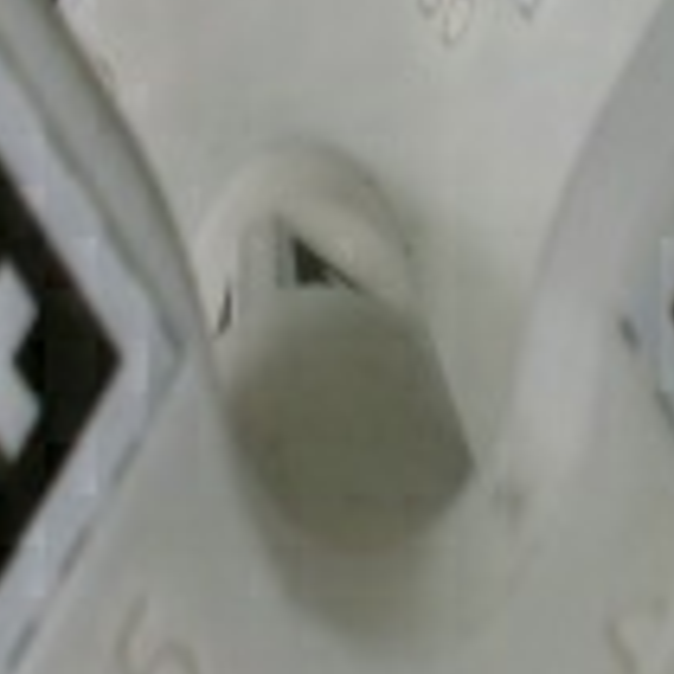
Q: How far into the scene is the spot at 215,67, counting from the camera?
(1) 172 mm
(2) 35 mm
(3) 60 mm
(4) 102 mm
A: 1
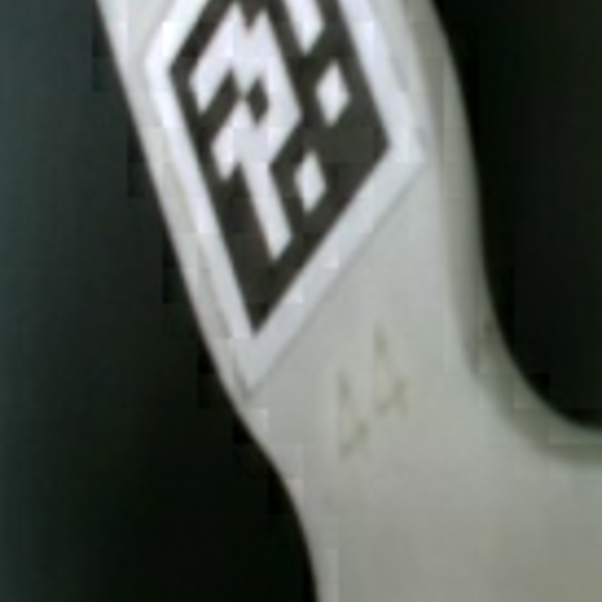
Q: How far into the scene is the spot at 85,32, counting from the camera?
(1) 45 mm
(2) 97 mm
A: 2
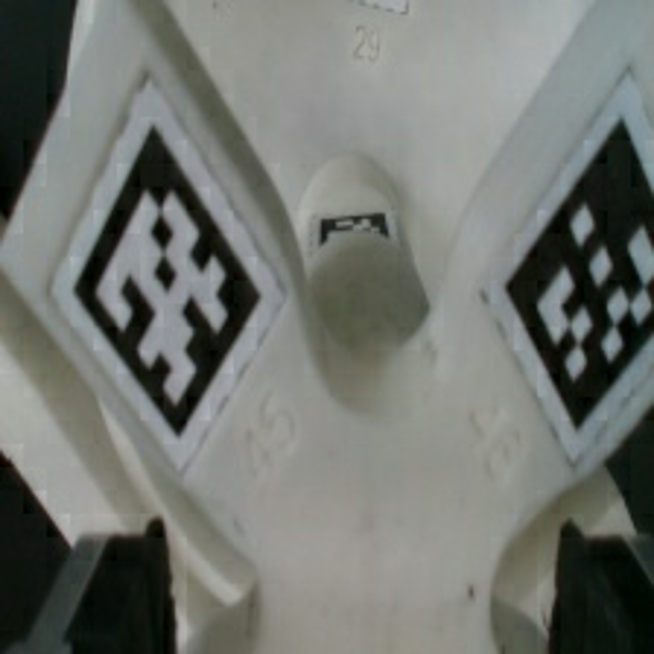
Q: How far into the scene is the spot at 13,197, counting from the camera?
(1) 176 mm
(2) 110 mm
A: 1
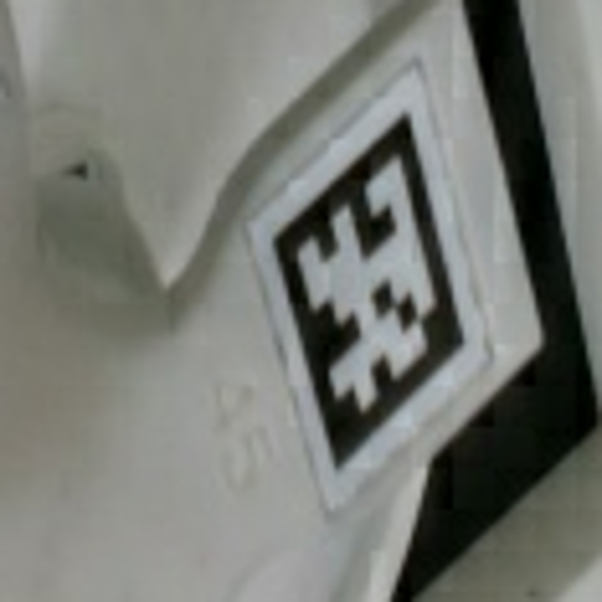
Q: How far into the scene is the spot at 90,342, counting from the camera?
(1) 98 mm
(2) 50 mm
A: 1
